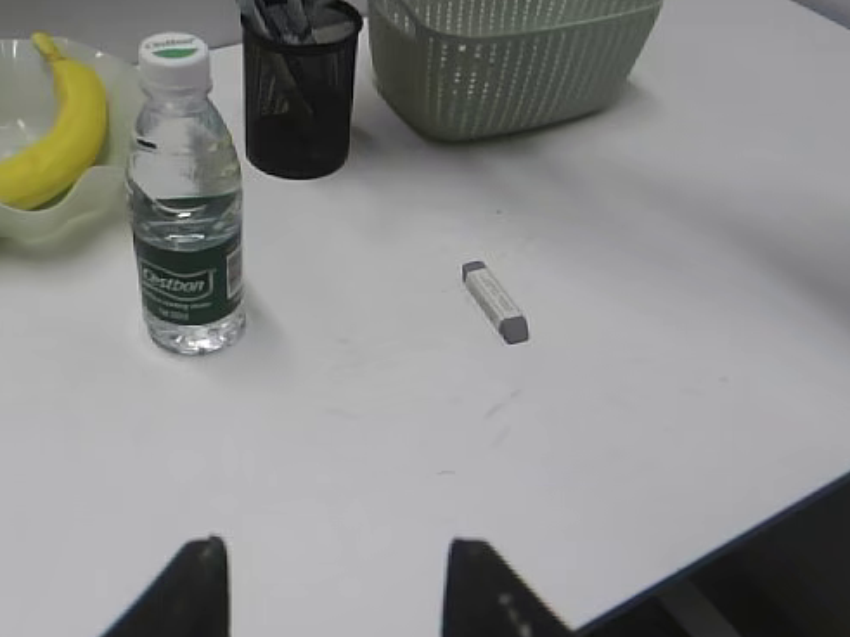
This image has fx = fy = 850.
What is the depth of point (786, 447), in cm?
46.2
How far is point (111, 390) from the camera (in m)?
0.466
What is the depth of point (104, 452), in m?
0.436
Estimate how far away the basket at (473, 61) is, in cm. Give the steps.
Real span ≈ 19.5 cm
Edges: (374, 64), (632, 64)
Span in pixels = 632 − 374 = 258 px
Distance from the camera = focal length × real span / span in pixels = 850 × 19.5 / 258 = 64.2 cm
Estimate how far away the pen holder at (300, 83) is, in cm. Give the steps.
Real span ≈ 7.4 cm
Edges: (244, 91), (352, 89)
Span in pixels = √((352 − 244)² + (91 − 89)²) = 108 px
Distance from the camera = focal length × real span / span in pixels = 850 × 7.4 / 108 = 58.2 cm
